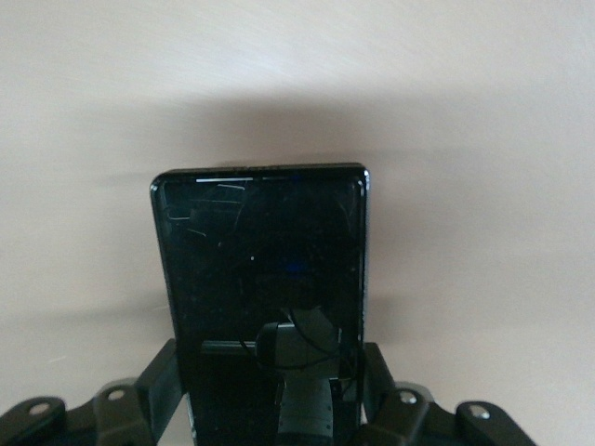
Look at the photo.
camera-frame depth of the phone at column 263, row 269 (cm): 11.9
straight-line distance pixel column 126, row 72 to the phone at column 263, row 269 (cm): 9.5
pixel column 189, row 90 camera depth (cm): 14.2
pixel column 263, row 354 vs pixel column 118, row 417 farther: pixel column 263, row 354
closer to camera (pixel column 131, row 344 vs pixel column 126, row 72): pixel column 126, row 72
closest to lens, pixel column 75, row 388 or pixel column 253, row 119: pixel column 253, row 119
